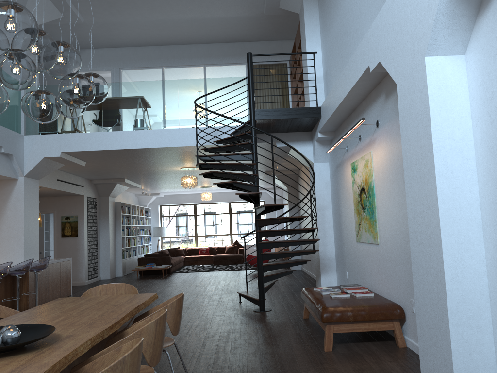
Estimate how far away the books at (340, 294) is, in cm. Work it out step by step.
Opposite edges: (329, 295), (350, 295)
Physical size ≈ 25.4 cm
Size in pixels = 350 − 329 = 21 px
Focal length ≈ 430 px
Distance = focal length × physical size ÷ size in pixels = 430 × 25.4 ÷ 21 = 520.1 cm
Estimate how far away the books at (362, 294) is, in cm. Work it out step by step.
Opposite edges: (351, 295), (373, 294)
Physical size ≈ 27.4 cm
Size in pixels = √((373 − 351)² + (295 − 294)²) = 22 px
Distance = focal length × physical size ÷ size in pixels = 430 × 27.4 ÷ 22 = 535.5 cm
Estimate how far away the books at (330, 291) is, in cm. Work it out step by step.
Opposite edges: (320, 292), (340, 290)
Physical size ≈ 26.7 cm
Size in pixels = √((340 − 320)² + (292 − 290)²) = 20 px
Distance = focal length × physical size ÷ size in pixels = 430 × 26.7 ÷ 20 = 574.0 cm
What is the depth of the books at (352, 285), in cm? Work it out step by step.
Opposite edges: (340, 286), (361, 285)
Physical size ≈ 29.1 cm
Size in pixels = √((361 − 340)² + (286 − 285)²) = 21 px
Distance = focal length × physical size ÷ size in pixels = 430 × 29.1 ÷ 21 = 595.9 cm
